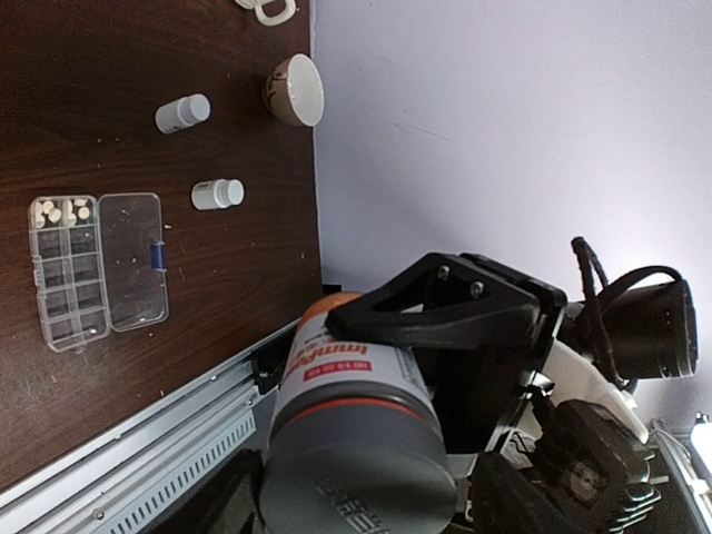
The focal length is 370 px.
Query: Estimate, in the real 3D scene, the distance from the spot at pixel (369, 139) to the cap located at (362, 473). Tell me briefly.
Result: Around 709 mm.
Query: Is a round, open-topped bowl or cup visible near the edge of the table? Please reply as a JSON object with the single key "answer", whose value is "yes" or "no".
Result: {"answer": "yes"}
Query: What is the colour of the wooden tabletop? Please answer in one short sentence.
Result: The tabletop is dark brown.
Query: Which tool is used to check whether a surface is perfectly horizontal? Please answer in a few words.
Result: A spirit level.
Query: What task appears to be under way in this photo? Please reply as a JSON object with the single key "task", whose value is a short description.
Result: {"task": "A robot gripper is handling a bottle, apparently as part of sorting pills into a compartmented organiser."}
